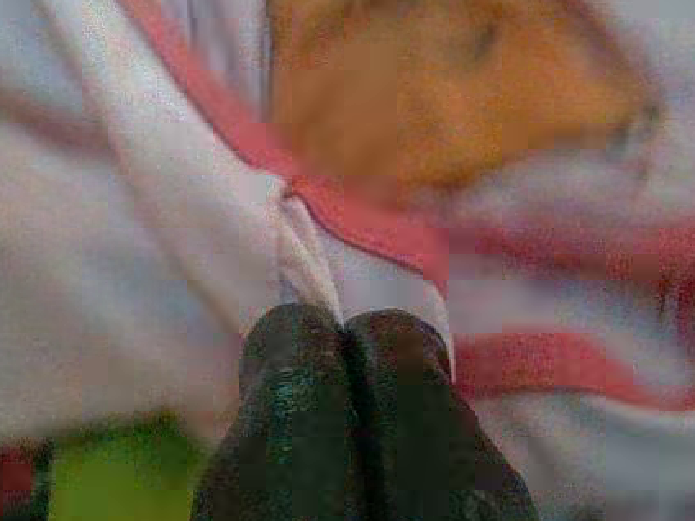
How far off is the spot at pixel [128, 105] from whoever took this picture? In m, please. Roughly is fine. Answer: 0.12 m.
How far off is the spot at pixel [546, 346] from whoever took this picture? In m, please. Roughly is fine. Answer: 0.11 m.
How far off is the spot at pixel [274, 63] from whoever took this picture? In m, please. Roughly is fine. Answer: 0.14 m.
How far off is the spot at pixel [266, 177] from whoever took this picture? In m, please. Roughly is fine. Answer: 0.12 m.
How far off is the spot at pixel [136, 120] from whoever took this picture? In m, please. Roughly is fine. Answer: 0.12 m.
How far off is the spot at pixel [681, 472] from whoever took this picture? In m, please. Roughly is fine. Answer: 0.11 m.
